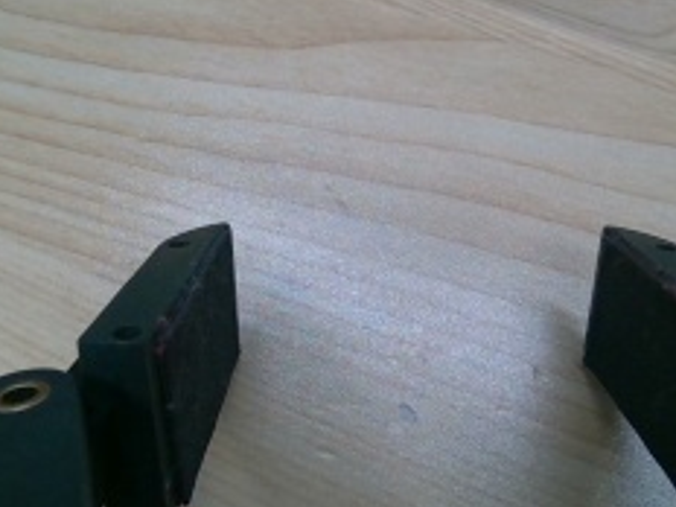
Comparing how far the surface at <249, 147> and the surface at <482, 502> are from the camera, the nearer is the surface at <482, 502>.
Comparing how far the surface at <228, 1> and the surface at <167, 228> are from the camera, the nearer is the surface at <167, 228>.
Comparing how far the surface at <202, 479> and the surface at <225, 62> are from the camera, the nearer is the surface at <202, 479>.
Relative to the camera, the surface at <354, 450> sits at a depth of 9.7 centimeters.
